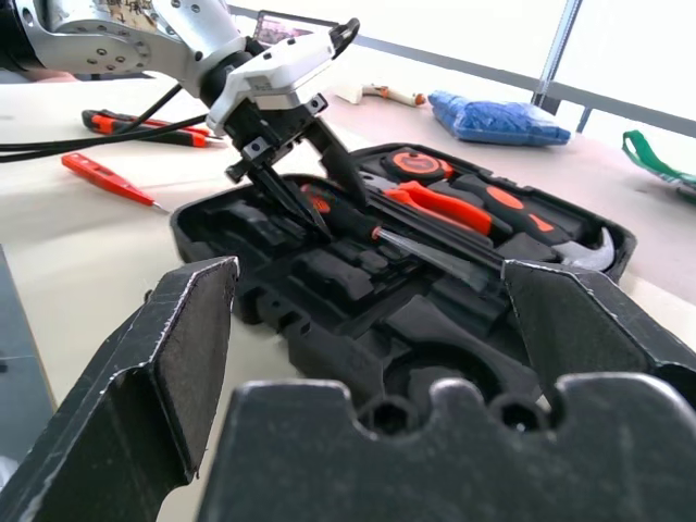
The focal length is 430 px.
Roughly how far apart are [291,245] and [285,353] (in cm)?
8.4

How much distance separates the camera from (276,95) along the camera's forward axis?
0.770ft

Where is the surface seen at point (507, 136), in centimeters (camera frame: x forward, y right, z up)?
(58.4, 22.6, 16.8)

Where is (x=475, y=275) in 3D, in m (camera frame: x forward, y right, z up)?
(0.275, 0.086, -0.010)

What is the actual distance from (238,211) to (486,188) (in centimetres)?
20.3

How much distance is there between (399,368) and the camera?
215 mm

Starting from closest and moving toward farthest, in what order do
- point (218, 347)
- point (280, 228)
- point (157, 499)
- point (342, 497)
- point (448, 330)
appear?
point (342, 497), point (157, 499), point (218, 347), point (448, 330), point (280, 228)

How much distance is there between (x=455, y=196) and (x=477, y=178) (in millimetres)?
36

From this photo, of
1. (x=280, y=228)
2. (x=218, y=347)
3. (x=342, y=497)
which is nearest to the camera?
(x=342, y=497)

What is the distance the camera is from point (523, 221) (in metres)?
0.333

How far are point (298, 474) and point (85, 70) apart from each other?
323 millimetres

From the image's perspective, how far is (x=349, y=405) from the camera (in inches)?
1.97

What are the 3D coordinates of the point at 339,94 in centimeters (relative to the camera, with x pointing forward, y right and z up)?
(72.1, -0.3, 27.8)

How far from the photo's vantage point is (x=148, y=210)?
34.6 cm

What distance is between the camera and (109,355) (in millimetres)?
60

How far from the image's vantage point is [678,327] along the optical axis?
11.70 inches

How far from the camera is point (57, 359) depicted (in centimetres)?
21.6

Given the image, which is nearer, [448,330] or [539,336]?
[539,336]

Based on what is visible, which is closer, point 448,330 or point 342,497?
point 342,497

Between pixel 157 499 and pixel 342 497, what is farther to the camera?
pixel 157 499

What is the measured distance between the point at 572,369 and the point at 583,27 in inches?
37.55

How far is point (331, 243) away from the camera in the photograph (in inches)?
11.82

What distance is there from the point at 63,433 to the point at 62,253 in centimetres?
28.0
